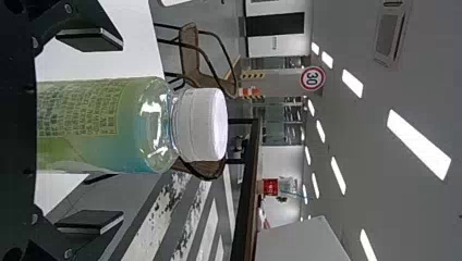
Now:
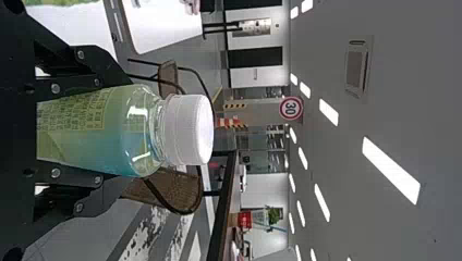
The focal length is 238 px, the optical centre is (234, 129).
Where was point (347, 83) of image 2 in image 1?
[376, 51]
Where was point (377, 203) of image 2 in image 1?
[399, 178]
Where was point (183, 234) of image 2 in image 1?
[202, 200]
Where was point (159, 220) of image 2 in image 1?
[180, 186]
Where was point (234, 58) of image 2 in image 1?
[252, 25]
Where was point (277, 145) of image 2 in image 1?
[293, 117]
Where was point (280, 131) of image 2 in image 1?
[298, 103]
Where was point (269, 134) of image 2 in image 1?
[286, 106]
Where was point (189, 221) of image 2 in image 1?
[207, 188]
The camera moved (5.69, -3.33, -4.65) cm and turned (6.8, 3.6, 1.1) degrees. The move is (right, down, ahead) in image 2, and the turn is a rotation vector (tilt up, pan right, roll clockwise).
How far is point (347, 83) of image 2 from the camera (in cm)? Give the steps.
Match in image 1: (376, 51)
Lens distortion: small
Without the rotation = (376, 51) rotated by (-6.8, -3.6, -1.1) degrees = (351, 81)
Shift in x = 351 - 347 = 4 px, too small to triangulate
Depth: about 404.6 cm
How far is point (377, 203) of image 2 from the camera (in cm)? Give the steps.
Match in image 1: (399, 178)
Lens distortion: small
Without the rotation = (399, 178) rotated by (-6.8, -3.6, -1.1) degrees = (383, 203)
Shift in x = 383 - 377 = 6 px, too small to triangulate
Depth: about 322.7 cm
